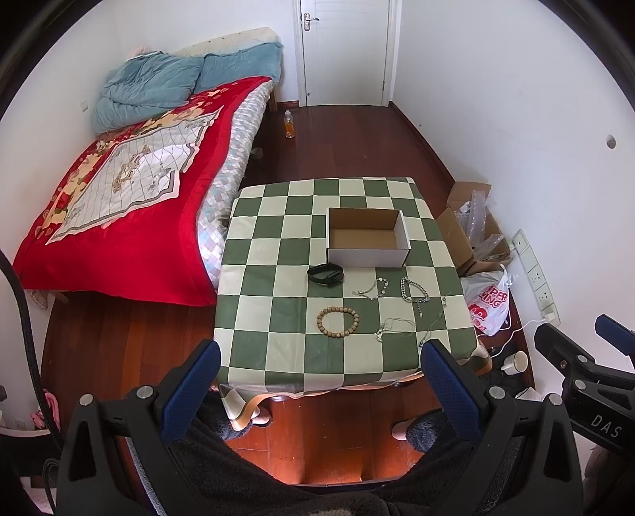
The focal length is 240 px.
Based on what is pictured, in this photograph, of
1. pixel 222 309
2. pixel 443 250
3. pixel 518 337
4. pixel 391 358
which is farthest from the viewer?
pixel 518 337

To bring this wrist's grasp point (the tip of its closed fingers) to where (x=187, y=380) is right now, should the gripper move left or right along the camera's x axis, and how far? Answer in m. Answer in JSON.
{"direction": "left", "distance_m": 0.050}

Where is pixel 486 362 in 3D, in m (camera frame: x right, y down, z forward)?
(0.409, 0.229, 0.460)

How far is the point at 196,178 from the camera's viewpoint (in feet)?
2.216

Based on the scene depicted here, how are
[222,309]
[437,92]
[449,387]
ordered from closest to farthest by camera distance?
[449,387] → [222,309] → [437,92]

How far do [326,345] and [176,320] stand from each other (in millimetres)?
809

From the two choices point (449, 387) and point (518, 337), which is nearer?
point (449, 387)

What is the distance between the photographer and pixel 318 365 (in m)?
0.432

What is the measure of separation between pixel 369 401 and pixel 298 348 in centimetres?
49.7

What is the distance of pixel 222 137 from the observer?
0.845 metres

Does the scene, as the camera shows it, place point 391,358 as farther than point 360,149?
No

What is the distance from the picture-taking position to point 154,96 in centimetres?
115.1

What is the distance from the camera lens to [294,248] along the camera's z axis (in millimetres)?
576

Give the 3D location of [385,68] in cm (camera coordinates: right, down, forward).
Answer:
(64.4, -194.4, 169.7)

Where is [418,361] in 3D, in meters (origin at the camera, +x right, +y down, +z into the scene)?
(0.195, 0.182, 0.427)

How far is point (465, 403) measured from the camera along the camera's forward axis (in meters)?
0.065

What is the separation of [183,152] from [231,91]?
862 mm

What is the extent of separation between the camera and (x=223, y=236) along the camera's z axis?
2.046 ft

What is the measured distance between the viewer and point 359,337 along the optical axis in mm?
459

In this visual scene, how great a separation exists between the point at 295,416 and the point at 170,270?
0.636 m

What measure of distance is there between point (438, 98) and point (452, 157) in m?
0.461

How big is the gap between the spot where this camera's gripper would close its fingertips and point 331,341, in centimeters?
34.4

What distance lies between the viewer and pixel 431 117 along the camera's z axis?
4.520 feet

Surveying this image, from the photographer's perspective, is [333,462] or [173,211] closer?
[173,211]

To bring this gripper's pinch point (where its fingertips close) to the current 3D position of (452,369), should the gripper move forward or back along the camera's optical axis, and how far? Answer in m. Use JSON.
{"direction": "back", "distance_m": 0.050}

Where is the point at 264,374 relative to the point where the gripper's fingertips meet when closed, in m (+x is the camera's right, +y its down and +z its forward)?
(-0.102, 0.166, 0.292)

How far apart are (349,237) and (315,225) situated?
0.094 meters
